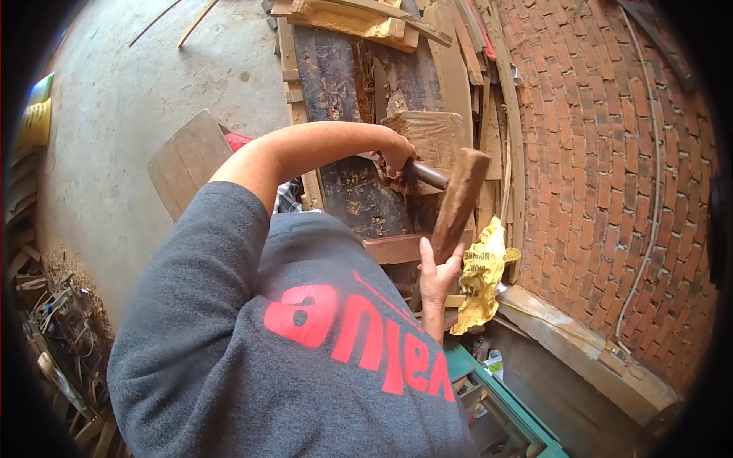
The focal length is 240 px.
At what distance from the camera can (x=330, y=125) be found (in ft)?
0.85

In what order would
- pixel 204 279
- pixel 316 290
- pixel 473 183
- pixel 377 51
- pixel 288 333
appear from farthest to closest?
pixel 377 51 → pixel 473 183 → pixel 316 290 → pixel 288 333 → pixel 204 279

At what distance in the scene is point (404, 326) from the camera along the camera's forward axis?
21.6 cm

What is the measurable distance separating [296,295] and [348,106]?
505mm

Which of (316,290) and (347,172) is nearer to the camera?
(316,290)

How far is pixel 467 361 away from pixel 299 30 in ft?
6.76

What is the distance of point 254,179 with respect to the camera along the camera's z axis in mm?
179

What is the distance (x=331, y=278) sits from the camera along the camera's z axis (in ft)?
0.61

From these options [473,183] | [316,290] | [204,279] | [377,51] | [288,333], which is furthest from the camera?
[377,51]

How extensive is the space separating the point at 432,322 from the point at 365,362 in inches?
10.38

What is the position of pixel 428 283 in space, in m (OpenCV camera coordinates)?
(0.103, 0.090, 0.377)

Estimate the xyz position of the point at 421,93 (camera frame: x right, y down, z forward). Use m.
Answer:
(0.153, -0.382, 0.570)

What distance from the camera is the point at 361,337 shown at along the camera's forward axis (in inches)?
6.51

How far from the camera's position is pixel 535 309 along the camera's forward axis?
1.25m

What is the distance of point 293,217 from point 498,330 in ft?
7.03

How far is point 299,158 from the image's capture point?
232 mm

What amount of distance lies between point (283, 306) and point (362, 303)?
0.221 ft

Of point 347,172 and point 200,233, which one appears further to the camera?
point 347,172

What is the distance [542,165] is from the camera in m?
1.08

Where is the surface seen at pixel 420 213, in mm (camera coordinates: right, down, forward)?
(157, -47, 683)

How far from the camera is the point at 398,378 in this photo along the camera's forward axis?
0.526ft

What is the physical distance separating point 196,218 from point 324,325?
4.49 inches
